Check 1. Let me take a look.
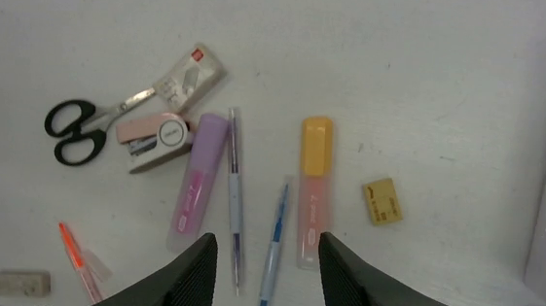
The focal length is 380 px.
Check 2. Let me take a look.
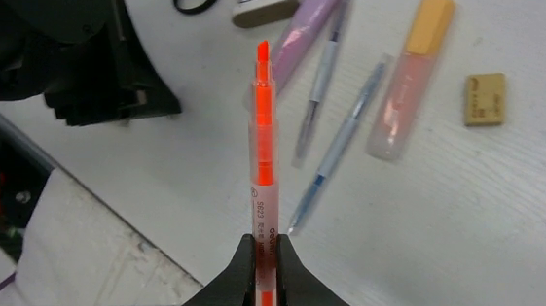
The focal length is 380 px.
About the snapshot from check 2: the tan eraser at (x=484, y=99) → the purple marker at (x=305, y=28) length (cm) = 13.8
